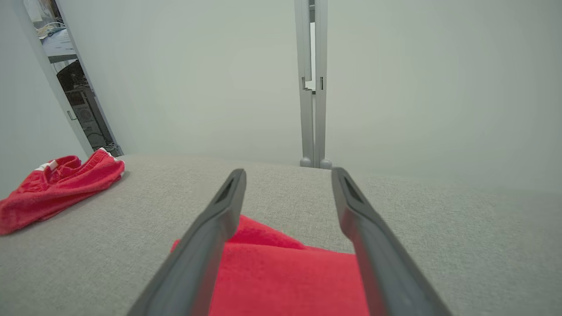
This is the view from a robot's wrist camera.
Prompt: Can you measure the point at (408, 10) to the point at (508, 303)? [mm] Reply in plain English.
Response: Going straight from the point at (408, 10) to the point at (508, 303) covers 565 mm.

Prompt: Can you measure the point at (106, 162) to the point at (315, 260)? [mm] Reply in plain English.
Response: Going straight from the point at (106, 162) to the point at (315, 260) covers 449 mm.

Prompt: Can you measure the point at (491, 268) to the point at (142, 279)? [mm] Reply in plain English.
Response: Going straight from the point at (491, 268) to the point at (142, 279) covers 370 mm.

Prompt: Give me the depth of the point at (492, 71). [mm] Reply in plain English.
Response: The point at (492, 71) has a depth from the camera of 477 mm.

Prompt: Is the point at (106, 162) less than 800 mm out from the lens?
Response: yes

